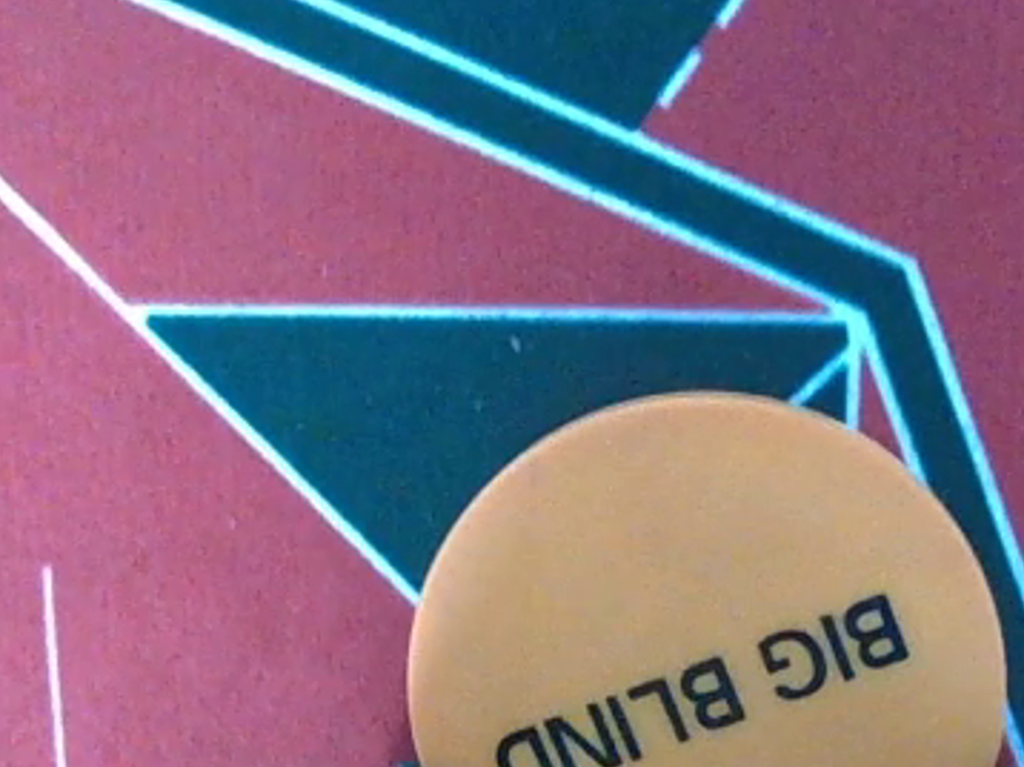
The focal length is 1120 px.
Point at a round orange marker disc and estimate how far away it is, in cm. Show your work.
Position in the image: (707, 656)
Edge pixels: (410, 681), (1002, 681)
Size in pixels = 1002 - 410 = 592 px
True size ≈ 4.7 cm
Distance from the camera = focal length * true size / size in pixels = 1120 * 4.7 / 592 = 8.9 cm
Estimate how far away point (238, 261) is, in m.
0.090
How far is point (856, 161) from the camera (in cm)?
8.8
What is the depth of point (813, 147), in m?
0.088
